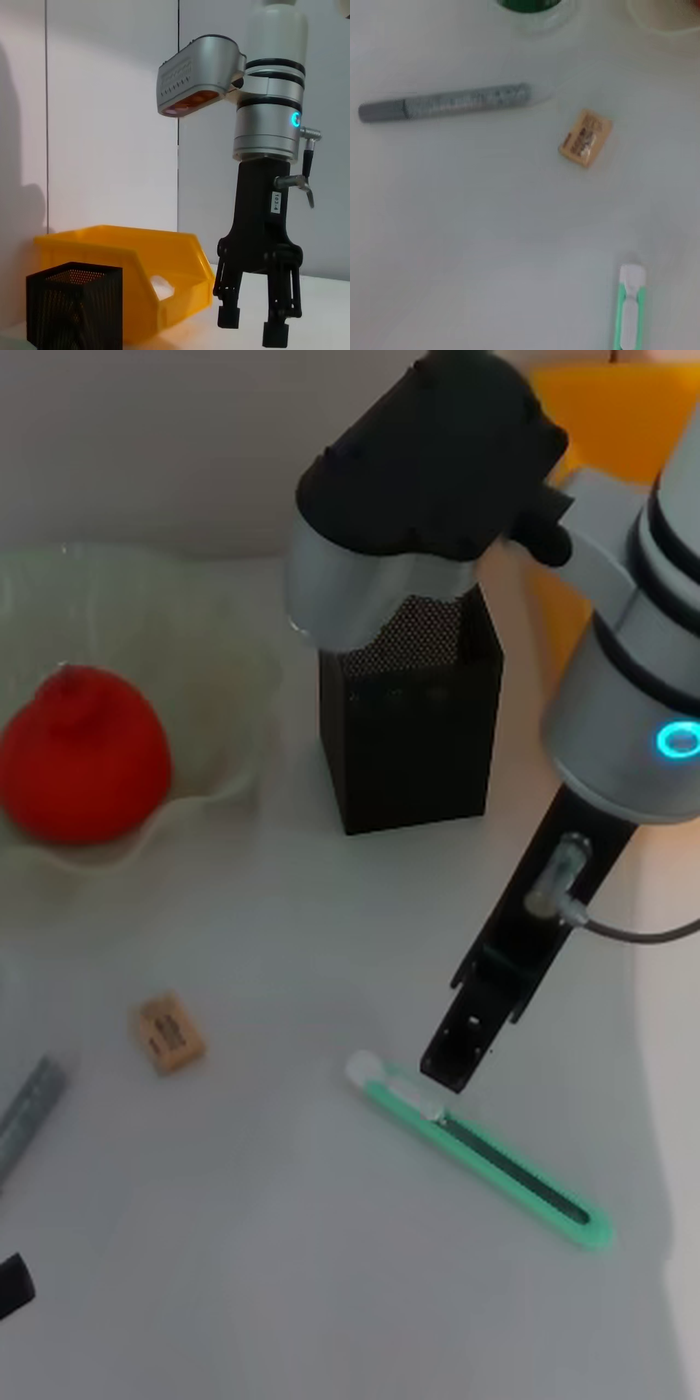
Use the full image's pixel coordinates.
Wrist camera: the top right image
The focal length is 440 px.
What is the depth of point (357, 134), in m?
0.305
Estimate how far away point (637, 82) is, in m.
0.292
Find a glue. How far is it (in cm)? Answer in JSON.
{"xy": [448, 102], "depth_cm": 29.1}
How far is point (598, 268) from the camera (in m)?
0.270
